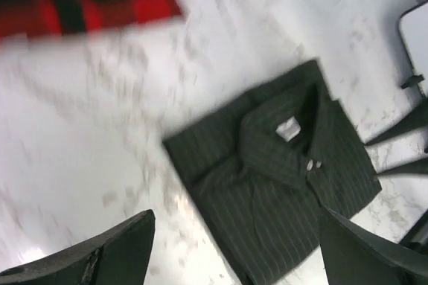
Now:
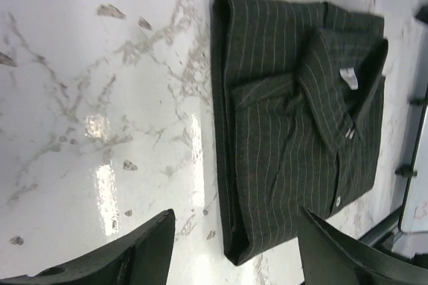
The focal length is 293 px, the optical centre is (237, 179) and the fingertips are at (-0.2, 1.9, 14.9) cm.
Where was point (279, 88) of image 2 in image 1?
[226, 170]
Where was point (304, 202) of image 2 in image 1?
[295, 232]
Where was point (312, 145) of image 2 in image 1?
[281, 190]
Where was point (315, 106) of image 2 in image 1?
[263, 168]
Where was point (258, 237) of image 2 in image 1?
[258, 275]
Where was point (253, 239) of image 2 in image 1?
[254, 278]
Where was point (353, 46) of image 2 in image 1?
[286, 103]
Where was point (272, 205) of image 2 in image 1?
[265, 246]
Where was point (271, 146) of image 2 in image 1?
[238, 209]
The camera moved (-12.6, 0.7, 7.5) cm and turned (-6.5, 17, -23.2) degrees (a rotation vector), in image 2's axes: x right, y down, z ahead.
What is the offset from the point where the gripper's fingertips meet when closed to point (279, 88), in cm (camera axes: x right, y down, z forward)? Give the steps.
Same point in image 1: (226, 170)
Lens distortion: small
Corrected for the turn = (226, 170) rotated by (6.5, -17, 23.2) degrees = (149, 114)
Shift in x = 149 - 279 = -130 px
Pixels from centre = 149 - 237 = -88 px
Depth = (focal length * move right - pixels from centre * move ahead) / shift = (293 * (-12.6) - (-88) * 7.5) / (-130) = (-3691.8 - (-660)) / (-130) = -3031.8 / (-130) = 23.3 cm
Right of the camera = (x - centre x) * depth / focal length = (279 - 237) * 23.3 / 293 = 3.3 cm
Down from the camera = (y - centre y) * depth / focal length = (88 - 179) * 23.3 / 293 = -7.2 cm
Offset = (right, down, depth) - fingertips = (3.3, -7.2, 23.3) - (-0.2, 1.9, 14.9) = (3.5, -9.1, 8.4) cm
Between the fingers? no
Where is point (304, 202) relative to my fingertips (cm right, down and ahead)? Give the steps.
Same point in image 1: (295, 232)
Lens distortion: small
Corrected for the turn = (295, 232) rotated by (6.5, -17, 23.2) degrees = (191, 200)
Shift in x = 191 - 304 = -113 px
Pixels from centre = 191 - 237 = -46 px
Depth = (focal length * move right - pixels from centre * move ahead) / shift = (293 * (-12.6) - (-46) * 7.5) / (-113) = (-3691.8 - (-345)) / (-113) = -3346.8 / (-113) = 29.6 cm
Right of the camera = (x - centre x) * depth / focal length = (304 - 237) * 29.6 / 293 = 6.8 cm
Down from the camera = (y - centre y) * depth / focal length = (202 - 179) * 29.6 / 293 = 2.3 cm
Offset = (right, down, depth) - fingertips = (6.8, 2.3, 29.6) - (-0.2, 1.9, 14.9) = (7.0, 0.4, 14.7) cm
Between the fingers? no
